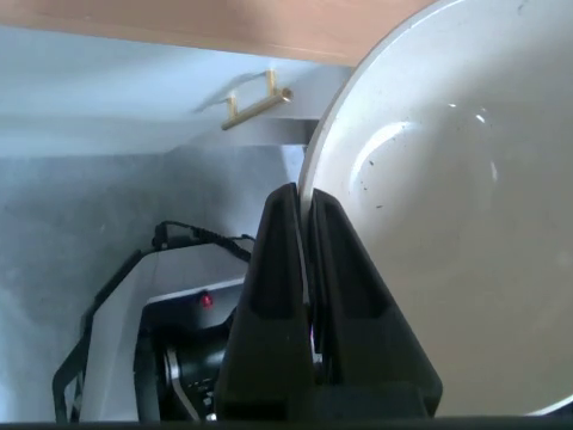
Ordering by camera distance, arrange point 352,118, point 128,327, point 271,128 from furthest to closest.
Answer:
point 271,128 → point 128,327 → point 352,118

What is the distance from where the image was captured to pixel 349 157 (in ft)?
0.574

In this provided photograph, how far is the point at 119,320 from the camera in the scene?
68.3 centimetres

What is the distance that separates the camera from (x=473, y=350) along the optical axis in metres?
0.180

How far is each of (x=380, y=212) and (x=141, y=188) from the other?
81.2cm

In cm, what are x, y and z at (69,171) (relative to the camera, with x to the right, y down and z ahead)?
(-46.6, -9.4, 81.5)

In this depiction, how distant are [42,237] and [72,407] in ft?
1.140

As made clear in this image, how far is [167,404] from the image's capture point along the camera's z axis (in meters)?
0.752

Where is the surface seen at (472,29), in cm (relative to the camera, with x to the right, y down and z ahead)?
(7.2, -7.2, 15.3)

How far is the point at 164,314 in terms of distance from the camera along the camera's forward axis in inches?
28.55

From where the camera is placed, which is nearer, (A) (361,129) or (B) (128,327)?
(A) (361,129)

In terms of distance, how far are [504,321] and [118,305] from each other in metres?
0.650

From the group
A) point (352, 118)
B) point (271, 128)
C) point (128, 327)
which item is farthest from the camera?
point (271, 128)

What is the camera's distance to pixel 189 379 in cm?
77.7

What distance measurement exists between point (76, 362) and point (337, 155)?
2.305 ft

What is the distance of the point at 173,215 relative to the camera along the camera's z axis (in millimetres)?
947

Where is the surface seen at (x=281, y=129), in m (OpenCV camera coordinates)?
(-0.014, -0.205, 0.936)

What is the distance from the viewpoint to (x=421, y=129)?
0.610 ft

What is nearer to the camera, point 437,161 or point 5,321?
point 437,161

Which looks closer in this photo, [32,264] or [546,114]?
[546,114]

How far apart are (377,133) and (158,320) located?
65.4cm

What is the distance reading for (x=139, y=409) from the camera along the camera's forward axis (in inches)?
28.09

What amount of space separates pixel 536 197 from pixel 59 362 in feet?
3.100
